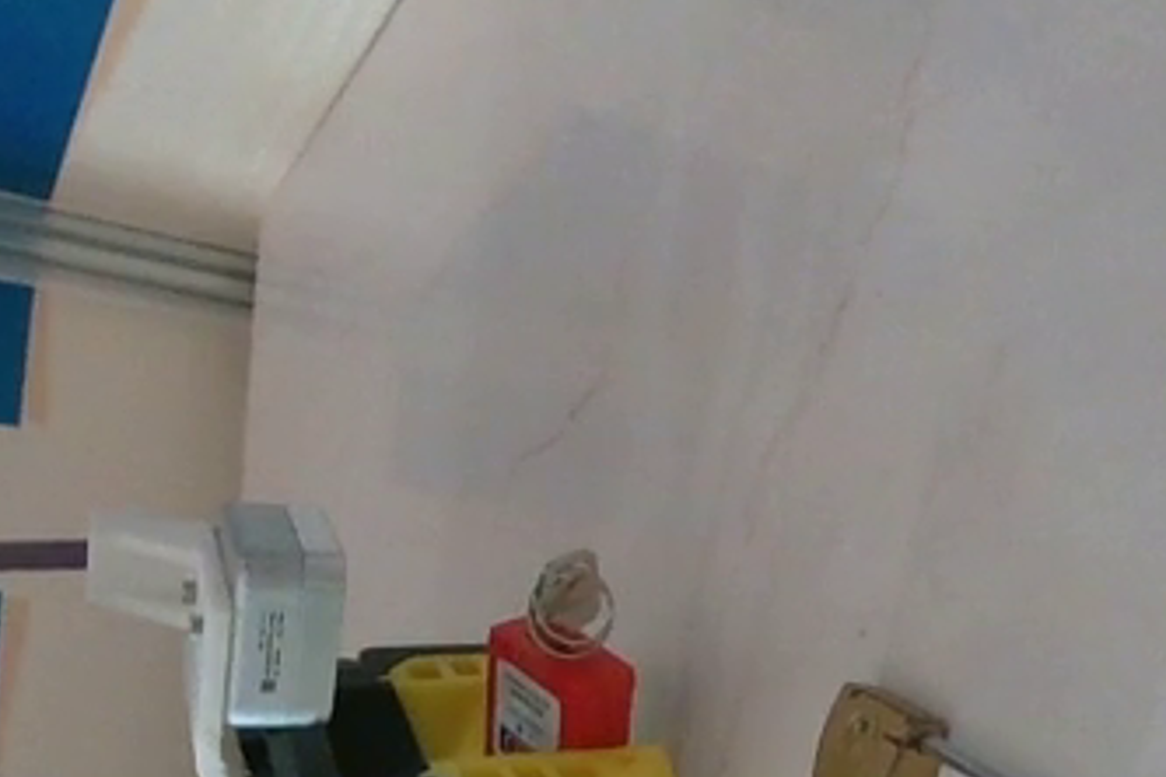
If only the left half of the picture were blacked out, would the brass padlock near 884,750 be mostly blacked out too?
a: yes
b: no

b

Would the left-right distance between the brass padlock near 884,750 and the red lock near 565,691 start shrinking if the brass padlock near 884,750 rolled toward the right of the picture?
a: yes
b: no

b

